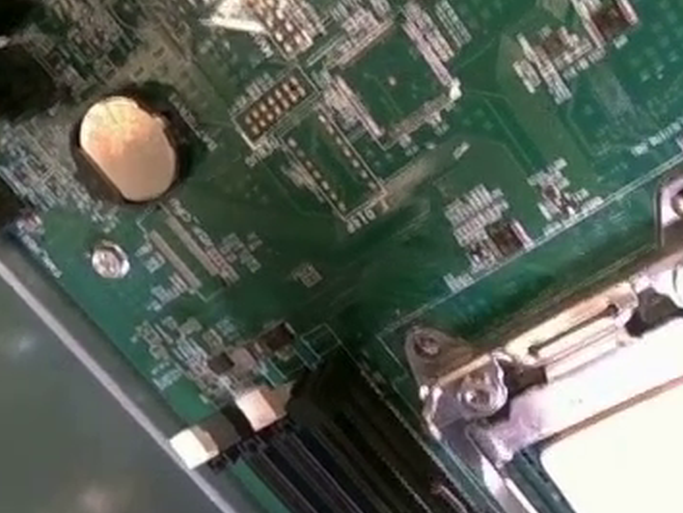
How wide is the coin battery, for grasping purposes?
~0.8 inches
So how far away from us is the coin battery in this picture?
~5.6 inches
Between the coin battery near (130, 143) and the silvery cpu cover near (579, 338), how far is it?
~3.6 inches
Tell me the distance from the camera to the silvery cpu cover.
~5.5 inches
